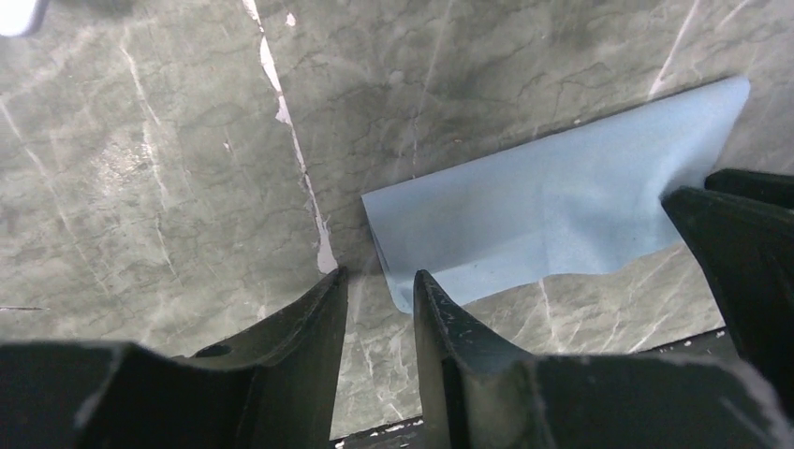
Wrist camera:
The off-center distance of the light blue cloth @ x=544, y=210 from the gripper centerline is 6.2 cm right.
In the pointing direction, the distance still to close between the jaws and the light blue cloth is 2.1 cm.
